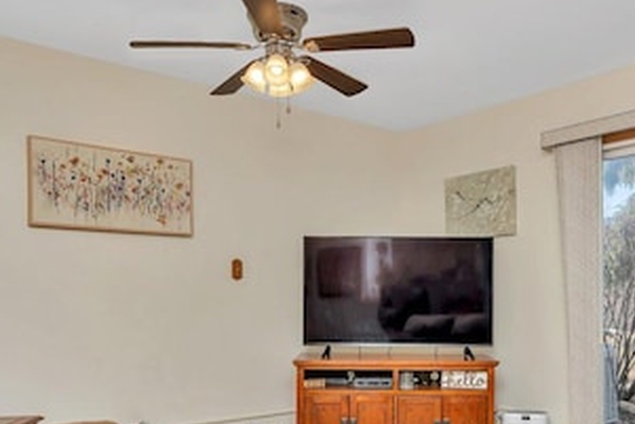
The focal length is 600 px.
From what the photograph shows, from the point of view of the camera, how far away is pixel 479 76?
3701 millimetres

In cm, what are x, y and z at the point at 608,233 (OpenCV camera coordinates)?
(182, 14, 357)

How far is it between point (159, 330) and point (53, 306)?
0.60 metres

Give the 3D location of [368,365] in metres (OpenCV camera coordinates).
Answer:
(0.33, 0.99, 3.71)

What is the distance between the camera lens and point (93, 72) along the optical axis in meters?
3.67

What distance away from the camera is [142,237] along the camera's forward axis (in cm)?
371

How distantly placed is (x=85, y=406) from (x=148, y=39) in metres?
2.01

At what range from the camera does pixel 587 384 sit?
3.33 metres

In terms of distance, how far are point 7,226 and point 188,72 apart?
4.42 ft

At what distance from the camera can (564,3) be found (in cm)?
279

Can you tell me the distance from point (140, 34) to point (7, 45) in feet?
2.33

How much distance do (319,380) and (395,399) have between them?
507 mm

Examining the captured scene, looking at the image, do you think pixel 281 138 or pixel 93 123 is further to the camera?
pixel 281 138

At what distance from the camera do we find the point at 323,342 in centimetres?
400

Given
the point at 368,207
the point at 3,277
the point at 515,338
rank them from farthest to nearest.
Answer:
1. the point at 368,207
2. the point at 515,338
3. the point at 3,277

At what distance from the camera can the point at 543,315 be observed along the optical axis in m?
3.73

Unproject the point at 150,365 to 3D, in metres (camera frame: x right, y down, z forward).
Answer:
(-0.99, 0.94, 3.61)

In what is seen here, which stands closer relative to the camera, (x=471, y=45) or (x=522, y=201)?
(x=471, y=45)

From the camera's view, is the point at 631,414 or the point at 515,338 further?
the point at 515,338

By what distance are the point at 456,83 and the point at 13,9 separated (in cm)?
239

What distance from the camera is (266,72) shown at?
263 cm

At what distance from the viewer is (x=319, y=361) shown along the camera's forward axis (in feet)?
12.3

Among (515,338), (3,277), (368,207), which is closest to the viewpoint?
(3,277)
